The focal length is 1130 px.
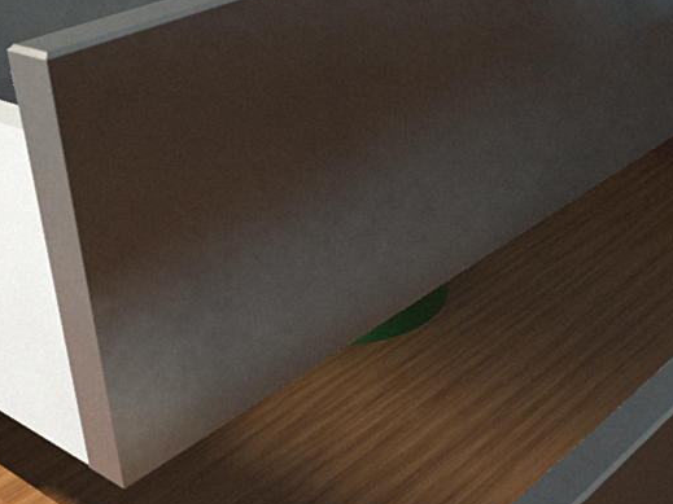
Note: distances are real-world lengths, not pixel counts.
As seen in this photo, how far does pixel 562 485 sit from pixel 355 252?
0.238 ft

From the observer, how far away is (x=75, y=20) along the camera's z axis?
1.722 ft

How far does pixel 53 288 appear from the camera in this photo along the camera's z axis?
0.745ft

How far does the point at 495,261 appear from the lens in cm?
55.4

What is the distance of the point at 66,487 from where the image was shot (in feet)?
1.35

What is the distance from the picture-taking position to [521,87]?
0.31 metres

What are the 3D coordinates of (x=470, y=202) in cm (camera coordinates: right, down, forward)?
(3.6, -1.3, 30.7)

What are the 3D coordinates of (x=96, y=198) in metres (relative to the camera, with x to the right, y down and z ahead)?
(-0.045, -0.010, 0.210)

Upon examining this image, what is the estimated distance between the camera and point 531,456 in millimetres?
413

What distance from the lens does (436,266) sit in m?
0.30

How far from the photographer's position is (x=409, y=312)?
49.4 cm

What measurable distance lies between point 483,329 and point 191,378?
27.2 cm

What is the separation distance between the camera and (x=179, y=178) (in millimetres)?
224

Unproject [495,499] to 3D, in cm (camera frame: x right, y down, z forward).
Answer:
(5.5, 8.6, 39.3)

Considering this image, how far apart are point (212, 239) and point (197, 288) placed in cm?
1.1
